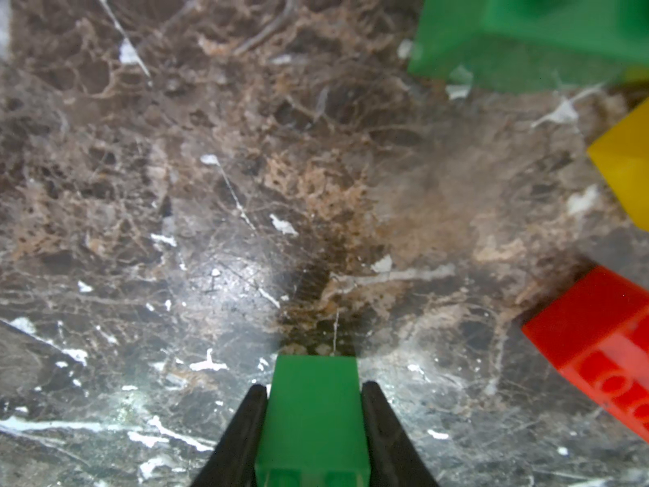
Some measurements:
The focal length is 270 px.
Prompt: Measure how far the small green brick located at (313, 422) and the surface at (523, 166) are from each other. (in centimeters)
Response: 9.4

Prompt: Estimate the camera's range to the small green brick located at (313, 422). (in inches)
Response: 3.3

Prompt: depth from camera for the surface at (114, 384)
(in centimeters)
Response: 11.8

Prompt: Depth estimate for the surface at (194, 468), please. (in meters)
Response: 0.140

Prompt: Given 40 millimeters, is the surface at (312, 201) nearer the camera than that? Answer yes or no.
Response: no

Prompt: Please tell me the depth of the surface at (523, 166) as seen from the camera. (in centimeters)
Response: 8.2

